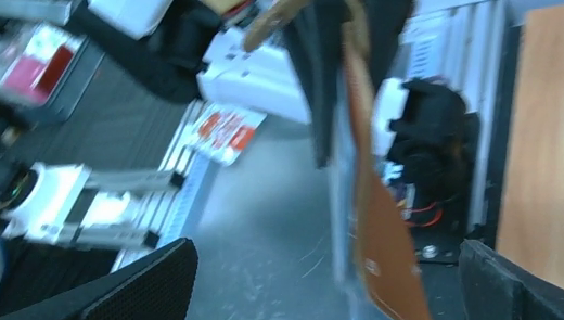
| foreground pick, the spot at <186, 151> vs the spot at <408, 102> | spot at <408, 102> |
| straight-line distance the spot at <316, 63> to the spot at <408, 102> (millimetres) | 280 |
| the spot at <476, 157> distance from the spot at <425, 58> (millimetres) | 201 |
